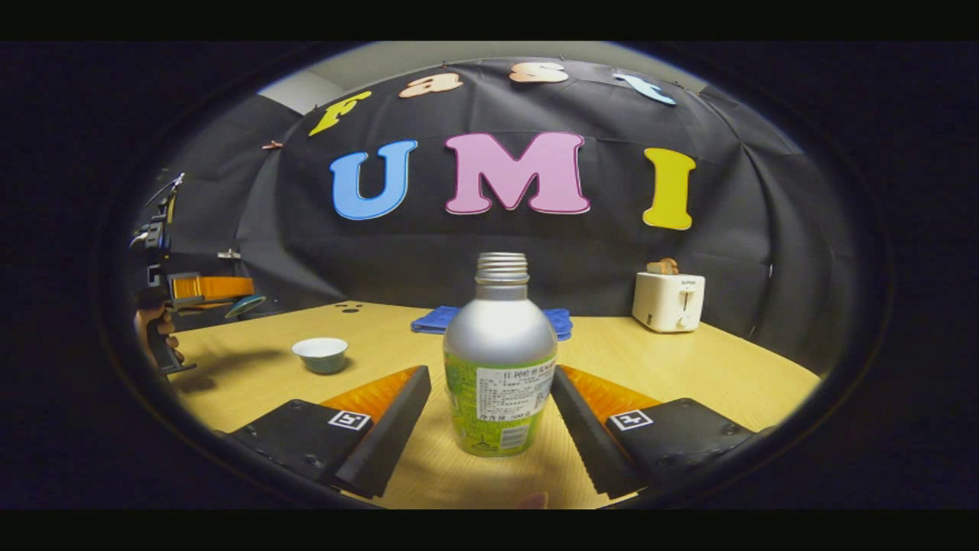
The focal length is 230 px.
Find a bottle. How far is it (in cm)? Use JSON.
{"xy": [501, 339], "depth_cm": 10.7}
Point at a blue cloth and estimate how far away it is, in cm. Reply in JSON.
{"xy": [433, 322], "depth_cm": 49.7}
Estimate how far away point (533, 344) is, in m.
0.110
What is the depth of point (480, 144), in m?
0.483
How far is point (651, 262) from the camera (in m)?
0.511
